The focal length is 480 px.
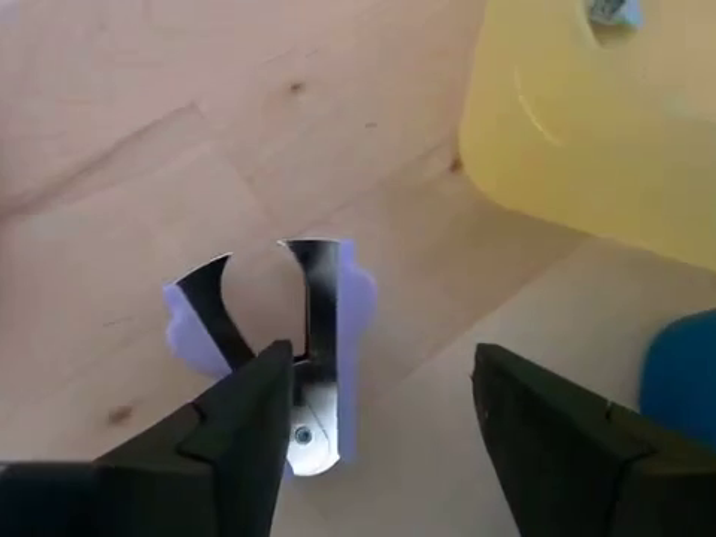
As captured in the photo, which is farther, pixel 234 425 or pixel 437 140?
pixel 437 140

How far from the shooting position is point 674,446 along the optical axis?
2.50 inches

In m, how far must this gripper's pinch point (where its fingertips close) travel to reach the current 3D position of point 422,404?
0.018

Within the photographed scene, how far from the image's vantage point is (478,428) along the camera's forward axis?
11.9 centimetres

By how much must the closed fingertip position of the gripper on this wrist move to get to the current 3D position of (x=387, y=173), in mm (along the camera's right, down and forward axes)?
(3, -44, 11)

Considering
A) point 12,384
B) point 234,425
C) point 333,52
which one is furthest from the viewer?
point 333,52

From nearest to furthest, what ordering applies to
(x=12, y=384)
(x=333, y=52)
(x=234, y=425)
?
(x=234, y=425), (x=12, y=384), (x=333, y=52)

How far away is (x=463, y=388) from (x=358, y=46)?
0.293ft

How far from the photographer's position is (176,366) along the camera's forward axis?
0.352ft

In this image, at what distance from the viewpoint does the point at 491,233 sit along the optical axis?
124 millimetres

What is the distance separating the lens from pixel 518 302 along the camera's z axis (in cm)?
12.4

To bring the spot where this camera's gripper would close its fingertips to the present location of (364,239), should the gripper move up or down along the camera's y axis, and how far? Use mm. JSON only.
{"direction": "up", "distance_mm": 27}

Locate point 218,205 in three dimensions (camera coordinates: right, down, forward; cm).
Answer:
(-3.3, -1.5, 11.2)

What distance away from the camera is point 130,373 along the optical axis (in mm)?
105

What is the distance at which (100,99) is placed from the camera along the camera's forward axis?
0.359 feet

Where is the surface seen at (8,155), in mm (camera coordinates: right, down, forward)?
(-79, -26, 105)

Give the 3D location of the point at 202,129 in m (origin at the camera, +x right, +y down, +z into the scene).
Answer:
(-0.037, -0.033, 0.113)

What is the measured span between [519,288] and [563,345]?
18mm

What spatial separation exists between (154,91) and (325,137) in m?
0.042

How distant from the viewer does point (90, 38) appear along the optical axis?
11.0 centimetres

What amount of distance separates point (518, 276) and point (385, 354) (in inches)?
1.56

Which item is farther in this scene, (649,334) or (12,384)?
(649,334)

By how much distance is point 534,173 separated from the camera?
12.7 centimetres

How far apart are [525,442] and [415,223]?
58mm

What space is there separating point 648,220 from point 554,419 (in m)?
0.081

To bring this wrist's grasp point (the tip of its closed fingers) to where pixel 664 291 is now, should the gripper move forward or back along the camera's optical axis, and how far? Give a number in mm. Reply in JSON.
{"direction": "forward", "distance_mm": 22}

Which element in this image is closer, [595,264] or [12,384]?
[12,384]
